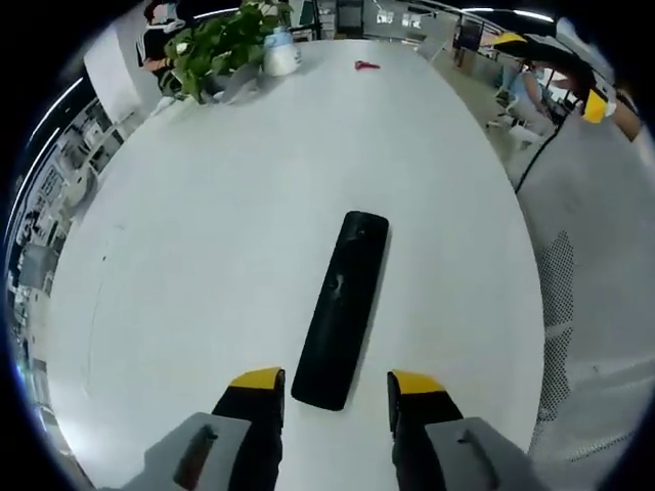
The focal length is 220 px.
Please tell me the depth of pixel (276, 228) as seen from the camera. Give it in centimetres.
19.4

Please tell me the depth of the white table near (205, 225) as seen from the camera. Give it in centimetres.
20.0

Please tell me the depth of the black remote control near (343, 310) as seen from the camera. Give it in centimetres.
14.9

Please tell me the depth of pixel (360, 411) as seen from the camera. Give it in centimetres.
13.1

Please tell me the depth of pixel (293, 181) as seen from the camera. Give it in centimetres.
21.7

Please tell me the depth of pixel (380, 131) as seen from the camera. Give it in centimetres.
25.4

